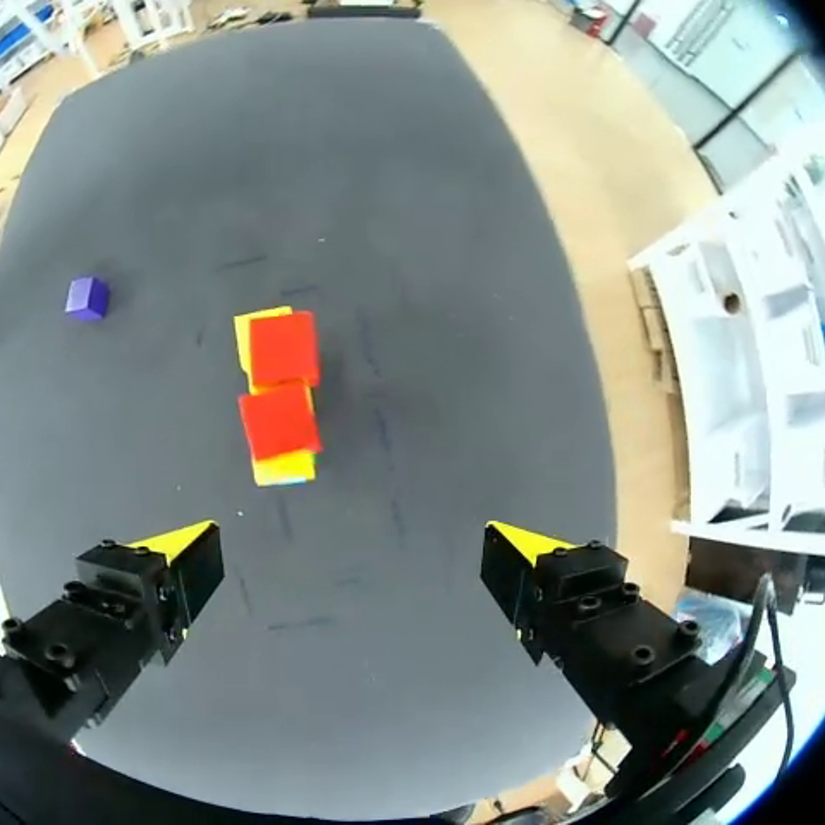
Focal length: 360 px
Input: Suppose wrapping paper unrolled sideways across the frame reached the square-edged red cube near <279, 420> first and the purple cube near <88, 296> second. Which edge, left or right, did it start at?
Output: right
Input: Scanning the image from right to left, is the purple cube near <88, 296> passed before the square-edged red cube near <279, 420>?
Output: no
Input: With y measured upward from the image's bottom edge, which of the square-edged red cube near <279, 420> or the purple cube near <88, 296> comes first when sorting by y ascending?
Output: the square-edged red cube
